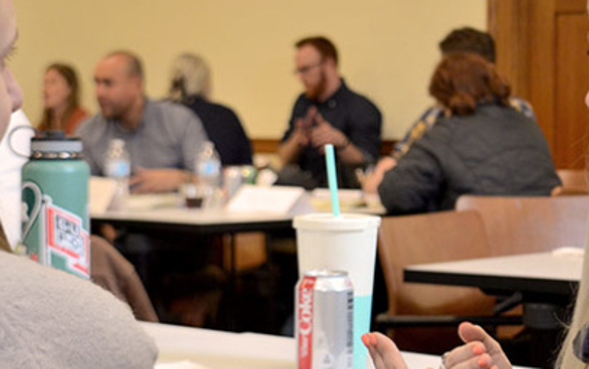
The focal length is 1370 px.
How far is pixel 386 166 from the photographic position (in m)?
5.96

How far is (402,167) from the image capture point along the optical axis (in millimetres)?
4905

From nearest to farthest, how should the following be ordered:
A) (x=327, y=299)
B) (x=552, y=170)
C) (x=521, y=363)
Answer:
1. (x=327, y=299)
2. (x=521, y=363)
3. (x=552, y=170)

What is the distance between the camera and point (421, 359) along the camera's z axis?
1.95 metres

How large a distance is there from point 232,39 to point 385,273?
19.0 feet

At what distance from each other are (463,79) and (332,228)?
3209mm

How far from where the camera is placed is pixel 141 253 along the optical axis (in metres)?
5.52

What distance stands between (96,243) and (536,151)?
2.97m

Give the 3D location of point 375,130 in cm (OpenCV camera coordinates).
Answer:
(47, -31, 790)

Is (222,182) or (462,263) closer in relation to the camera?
(462,263)

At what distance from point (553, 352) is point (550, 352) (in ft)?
0.34

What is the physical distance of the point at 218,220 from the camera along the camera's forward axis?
503 cm

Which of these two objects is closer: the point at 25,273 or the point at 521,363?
the point at 25,273

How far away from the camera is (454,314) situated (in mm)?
3665

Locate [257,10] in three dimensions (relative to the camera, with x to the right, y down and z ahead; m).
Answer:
(-0.24, -1.11, 8.85)

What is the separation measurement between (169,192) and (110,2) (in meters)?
3.65

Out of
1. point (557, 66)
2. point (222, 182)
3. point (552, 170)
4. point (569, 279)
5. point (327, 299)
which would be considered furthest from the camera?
point (557, 66)

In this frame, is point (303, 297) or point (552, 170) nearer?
point (303, 297)

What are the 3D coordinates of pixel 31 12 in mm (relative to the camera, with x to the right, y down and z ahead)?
(-1911, -1248, 10112)

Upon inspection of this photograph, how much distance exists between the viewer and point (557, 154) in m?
7.81

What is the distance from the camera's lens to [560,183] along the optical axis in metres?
5.07

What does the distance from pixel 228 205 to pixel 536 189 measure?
1291 mm

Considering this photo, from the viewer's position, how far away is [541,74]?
7861mm
